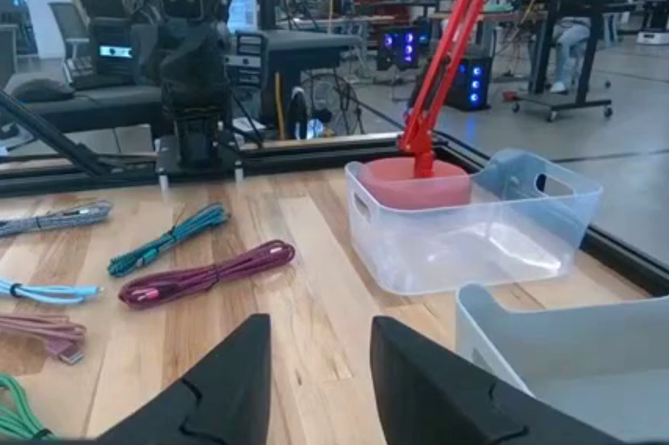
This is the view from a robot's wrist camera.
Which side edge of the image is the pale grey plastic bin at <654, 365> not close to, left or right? Left
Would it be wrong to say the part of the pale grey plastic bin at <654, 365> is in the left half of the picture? Yes
